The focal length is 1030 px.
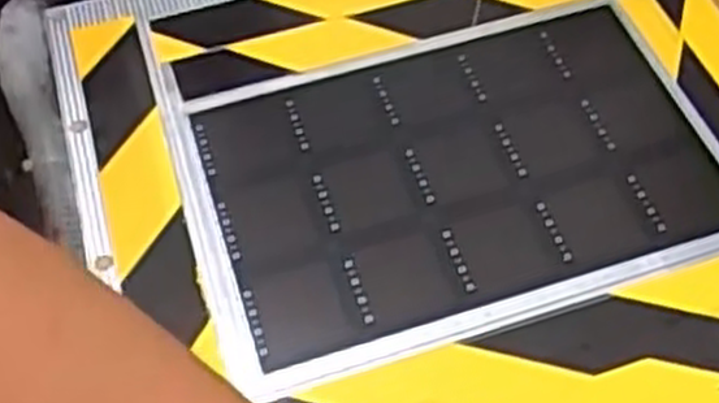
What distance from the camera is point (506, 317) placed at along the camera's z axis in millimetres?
495

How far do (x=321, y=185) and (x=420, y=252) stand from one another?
67mm

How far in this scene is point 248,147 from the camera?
0.570 m

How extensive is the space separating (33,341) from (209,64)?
0.361 metres

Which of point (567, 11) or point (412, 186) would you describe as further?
point (567, 11)

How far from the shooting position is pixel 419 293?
0.504 m

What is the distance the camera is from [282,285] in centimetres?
51.2

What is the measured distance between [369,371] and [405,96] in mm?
177

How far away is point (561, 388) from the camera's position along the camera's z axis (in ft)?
1.538

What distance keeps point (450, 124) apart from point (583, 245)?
10.6 cm

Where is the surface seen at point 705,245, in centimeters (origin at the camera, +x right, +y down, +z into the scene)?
(17.5, 2.2, 51.1)

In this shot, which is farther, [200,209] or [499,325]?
[200,209]

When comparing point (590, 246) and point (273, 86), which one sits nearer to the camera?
point (590, 246)

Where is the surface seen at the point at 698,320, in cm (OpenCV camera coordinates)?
(16.4, 5.8, 48.8)

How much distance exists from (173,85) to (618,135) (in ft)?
0.841

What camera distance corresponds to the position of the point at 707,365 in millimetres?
472

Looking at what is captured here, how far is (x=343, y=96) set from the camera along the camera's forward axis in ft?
1.952

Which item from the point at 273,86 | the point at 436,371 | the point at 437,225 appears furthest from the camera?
the point at 273,86

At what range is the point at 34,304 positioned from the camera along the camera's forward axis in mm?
273

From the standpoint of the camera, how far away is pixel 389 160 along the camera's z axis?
0.556 meters

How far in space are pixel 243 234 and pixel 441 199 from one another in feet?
0.342

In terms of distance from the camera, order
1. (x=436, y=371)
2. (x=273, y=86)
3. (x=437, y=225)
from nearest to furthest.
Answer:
1. (x=436, y=371)
2. (x=437, y=225)
3. (x=273, y=86)

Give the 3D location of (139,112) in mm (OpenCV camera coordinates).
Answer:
(-125, -51, 594)
